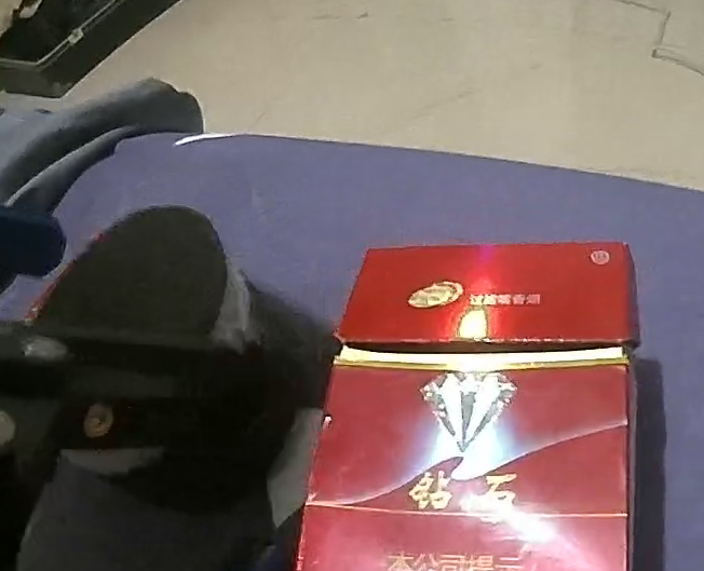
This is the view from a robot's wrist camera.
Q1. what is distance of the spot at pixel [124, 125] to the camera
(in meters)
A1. approx. 0.320 m

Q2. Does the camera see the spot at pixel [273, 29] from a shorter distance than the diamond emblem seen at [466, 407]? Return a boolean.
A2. false

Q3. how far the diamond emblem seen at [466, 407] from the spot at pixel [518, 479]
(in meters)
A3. approx. 0.016 m

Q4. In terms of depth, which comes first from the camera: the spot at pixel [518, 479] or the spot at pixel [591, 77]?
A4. the spot at pixel [518, 479]

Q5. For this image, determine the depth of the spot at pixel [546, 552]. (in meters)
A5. approx. 0.097 m

